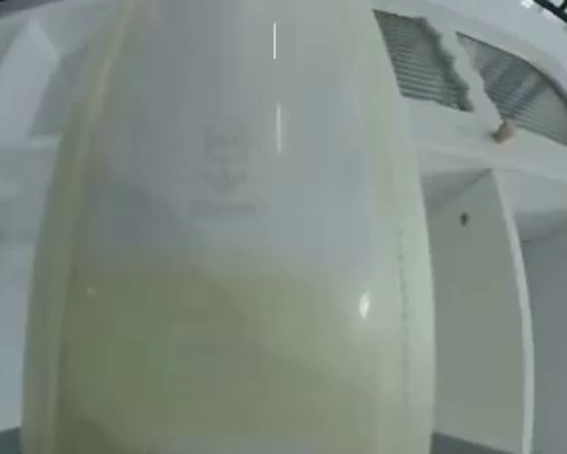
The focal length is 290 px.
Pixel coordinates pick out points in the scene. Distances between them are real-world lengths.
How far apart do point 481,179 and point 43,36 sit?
594mm

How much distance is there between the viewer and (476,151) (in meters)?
0.274

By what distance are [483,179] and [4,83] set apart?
1.865ft

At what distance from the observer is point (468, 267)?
305 mm

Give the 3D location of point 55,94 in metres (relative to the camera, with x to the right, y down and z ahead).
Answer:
(-0.352, -0.231, 0.376)

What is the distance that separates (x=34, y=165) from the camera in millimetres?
247

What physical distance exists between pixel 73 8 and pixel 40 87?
5.12 inches

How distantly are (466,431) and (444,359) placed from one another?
0.082 m

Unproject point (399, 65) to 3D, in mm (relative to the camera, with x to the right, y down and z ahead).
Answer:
(129, -173, 307)

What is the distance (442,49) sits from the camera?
1.107 feet

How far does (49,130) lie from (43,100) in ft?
0.166

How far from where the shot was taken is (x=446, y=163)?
0.949 feet

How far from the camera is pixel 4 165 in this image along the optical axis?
236 mm

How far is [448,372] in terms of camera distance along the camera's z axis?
11.74 inches

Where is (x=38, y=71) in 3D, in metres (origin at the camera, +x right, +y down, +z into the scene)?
(-0.340, -0.246, 0.321)

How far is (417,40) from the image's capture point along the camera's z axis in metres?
0.337

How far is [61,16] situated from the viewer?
0.327 m
